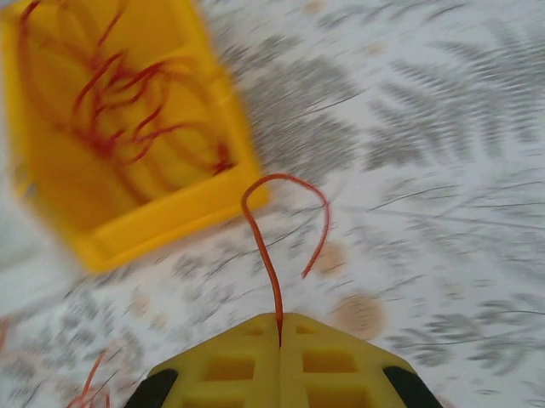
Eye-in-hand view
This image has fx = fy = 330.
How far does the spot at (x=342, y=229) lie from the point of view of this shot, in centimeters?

approximately 21.3 cm

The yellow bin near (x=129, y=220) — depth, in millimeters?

approximately 190 mm

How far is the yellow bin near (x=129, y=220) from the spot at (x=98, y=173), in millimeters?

approximately 65 mm

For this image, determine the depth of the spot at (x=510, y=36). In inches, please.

approximately 9.1 in

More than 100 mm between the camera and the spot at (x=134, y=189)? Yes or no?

yes

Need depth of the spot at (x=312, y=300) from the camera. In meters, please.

approximately 0.203 m

